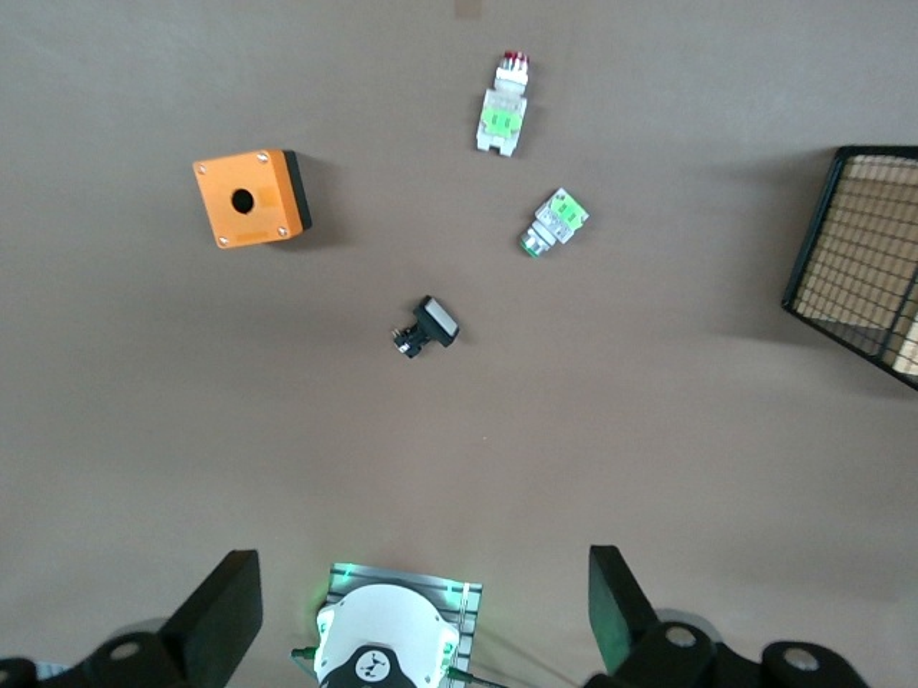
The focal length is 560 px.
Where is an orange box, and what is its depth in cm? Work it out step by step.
Pixel: (253, 194)
Edges: (205, 207), (302, 189)
Size in the image = sqrt((302 - 205)^2 + (207 - 189)^2) = 99 px
True size ≈ 8.8 cm
Distance from the camera = focal length * true size / size in the image = 560 * 8.8 / 99 = 49.8 cm
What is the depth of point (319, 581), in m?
0.734
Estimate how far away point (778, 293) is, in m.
0.555
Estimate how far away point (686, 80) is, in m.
0.493
